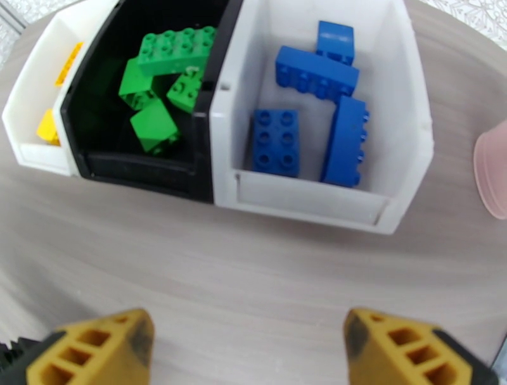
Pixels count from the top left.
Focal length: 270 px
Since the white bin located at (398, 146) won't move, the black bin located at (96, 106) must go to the right in the image to meet it.
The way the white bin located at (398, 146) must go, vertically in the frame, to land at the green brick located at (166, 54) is up.
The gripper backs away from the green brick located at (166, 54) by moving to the right.
